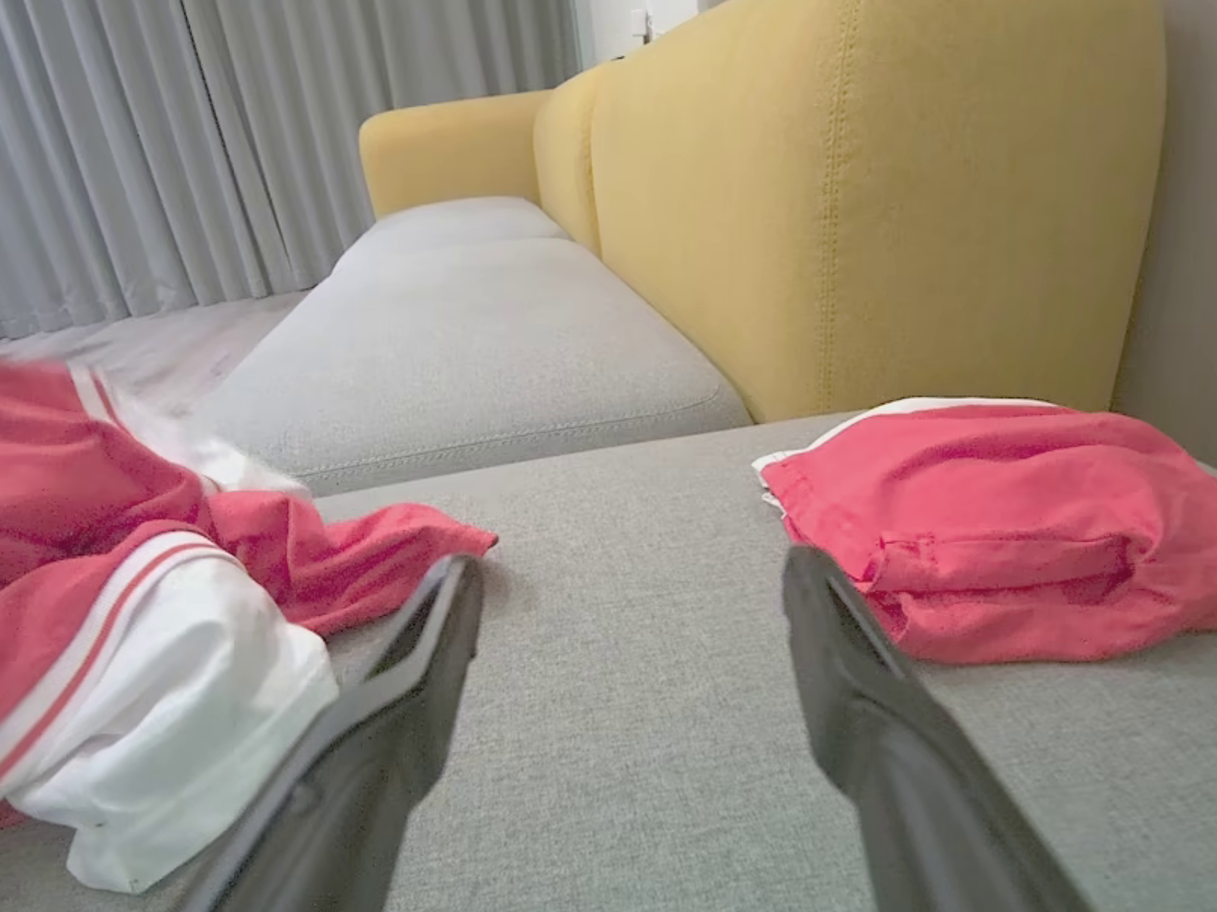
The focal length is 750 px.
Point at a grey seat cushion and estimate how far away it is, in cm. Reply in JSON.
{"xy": [470, 355], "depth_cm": 74.1}
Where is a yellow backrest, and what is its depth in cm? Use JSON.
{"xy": [871, 144], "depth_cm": 53.9}
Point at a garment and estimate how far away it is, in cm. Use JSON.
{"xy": [86, 582], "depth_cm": 25.0}
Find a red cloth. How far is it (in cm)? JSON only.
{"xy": [1033, 533], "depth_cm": 26.2}
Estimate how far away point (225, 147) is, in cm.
320.4
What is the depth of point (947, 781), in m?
0.071
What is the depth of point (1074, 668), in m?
0.259
